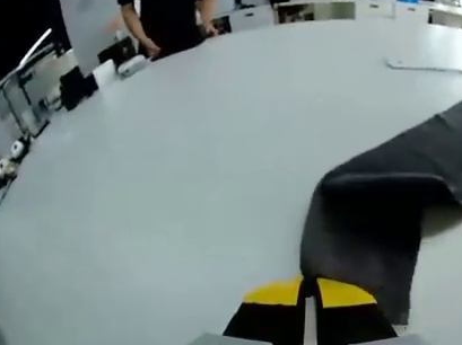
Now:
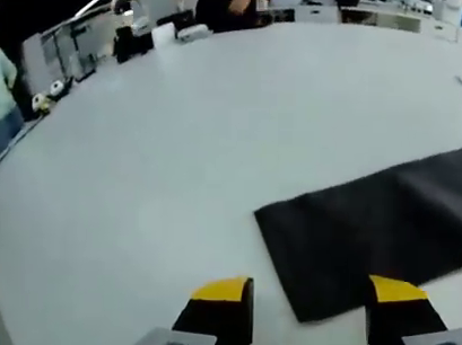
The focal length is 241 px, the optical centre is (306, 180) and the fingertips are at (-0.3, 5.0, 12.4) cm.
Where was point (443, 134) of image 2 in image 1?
[377, 121]
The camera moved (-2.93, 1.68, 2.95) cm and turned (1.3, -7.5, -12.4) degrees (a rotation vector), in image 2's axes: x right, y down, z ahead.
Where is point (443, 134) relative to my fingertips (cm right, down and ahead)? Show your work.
Match in image 1: (377, 121)
Lens distortion: too large to triangulate
Estimated depth ≈ 24.5 cm
Right of the camera ≈ 15.9 cm
Down from the camera ≈ -5.3 cm
From the fingertips = (right, down, depth) - fingertips = (15.9, -5.3, 24.5) - (-0.3, 5.0, 12.4) = (16.2, -10.3, 12.1) cm
Between the fingers? no
